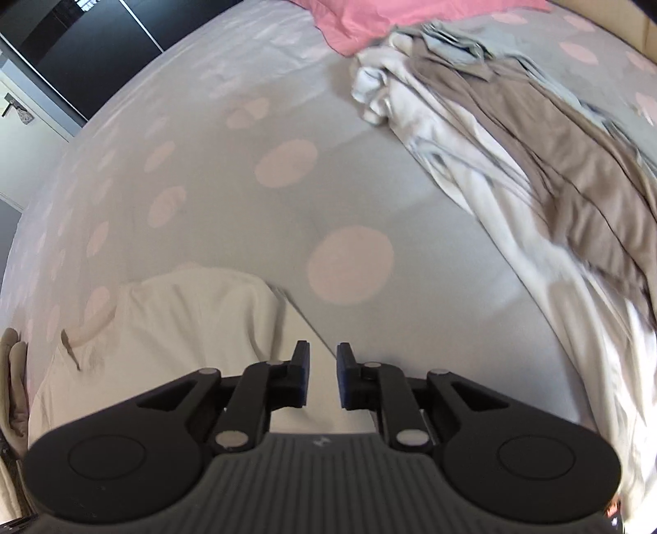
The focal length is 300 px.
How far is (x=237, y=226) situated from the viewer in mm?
288

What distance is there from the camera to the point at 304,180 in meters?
0.282

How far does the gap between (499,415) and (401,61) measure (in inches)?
9.77

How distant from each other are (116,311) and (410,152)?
0.358m

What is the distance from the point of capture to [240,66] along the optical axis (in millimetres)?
460

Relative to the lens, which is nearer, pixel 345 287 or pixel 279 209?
pixel 345 287

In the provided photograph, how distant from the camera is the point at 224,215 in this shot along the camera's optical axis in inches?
11.87

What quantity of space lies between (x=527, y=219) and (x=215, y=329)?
0.831 feet

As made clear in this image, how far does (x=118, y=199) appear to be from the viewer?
0.420m

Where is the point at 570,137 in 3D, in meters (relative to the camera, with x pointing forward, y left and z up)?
(0.131, -0.156, 0.091)

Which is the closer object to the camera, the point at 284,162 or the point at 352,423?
the point at 352,423

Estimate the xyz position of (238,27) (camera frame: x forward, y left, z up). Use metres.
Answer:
(0.609, 0.226, 0.694)

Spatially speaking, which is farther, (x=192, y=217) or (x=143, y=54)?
(x=143, y=54)

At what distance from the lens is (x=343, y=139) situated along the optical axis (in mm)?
287

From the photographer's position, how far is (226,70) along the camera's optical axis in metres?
0.477

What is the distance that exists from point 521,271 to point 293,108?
1.017 ft

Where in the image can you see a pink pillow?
[390, 20]

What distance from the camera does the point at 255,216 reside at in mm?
285
